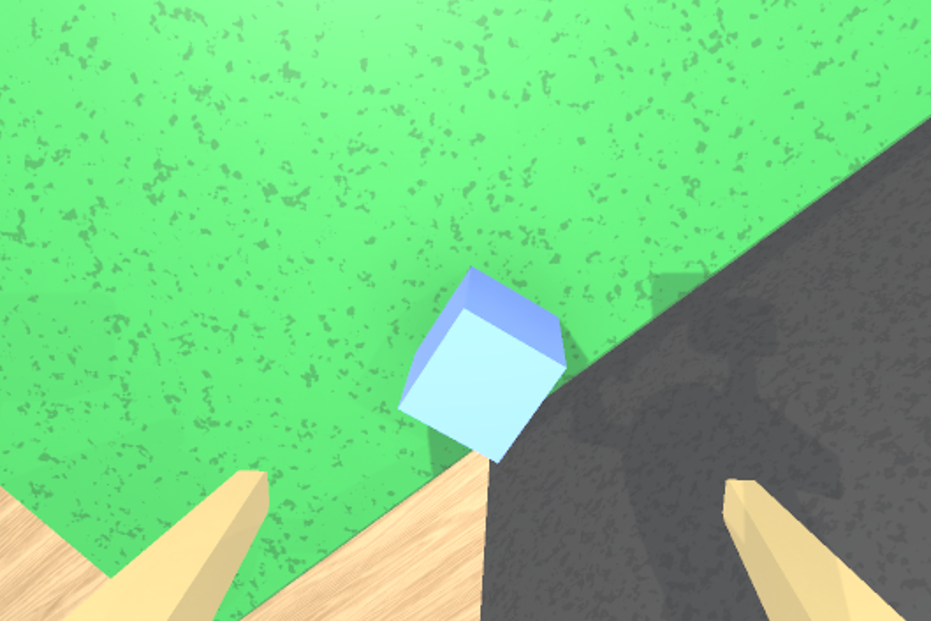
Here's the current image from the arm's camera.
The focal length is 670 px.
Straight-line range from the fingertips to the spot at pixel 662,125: 136 millimetres.
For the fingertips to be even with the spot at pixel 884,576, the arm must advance 140 millimetres.
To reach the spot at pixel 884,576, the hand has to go right.
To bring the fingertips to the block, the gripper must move 5 millimetres to the left, 2 millimetres up and 63 millimetres forward.
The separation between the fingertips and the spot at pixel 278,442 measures 147 millimetres.
